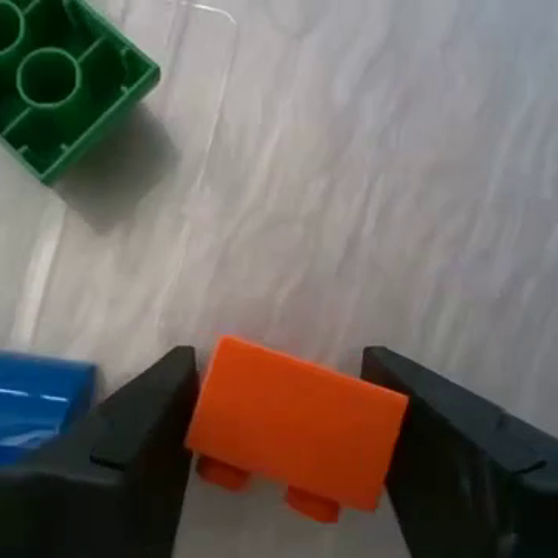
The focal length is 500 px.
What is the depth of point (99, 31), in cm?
9.7
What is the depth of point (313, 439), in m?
0.077
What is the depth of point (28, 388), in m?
0.096
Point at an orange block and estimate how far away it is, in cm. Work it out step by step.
Position in the image: (295, 423)
Endpoints: (199, 402), (388, 466)
Apparent span = sqrt((388 - 199)**2 + (466 - 402)**2) = 200 px
True span ~ 3.0 cm
Distance = focal length * true span / apparent span = 500 * 3.0 / 200 = 7.5 cm
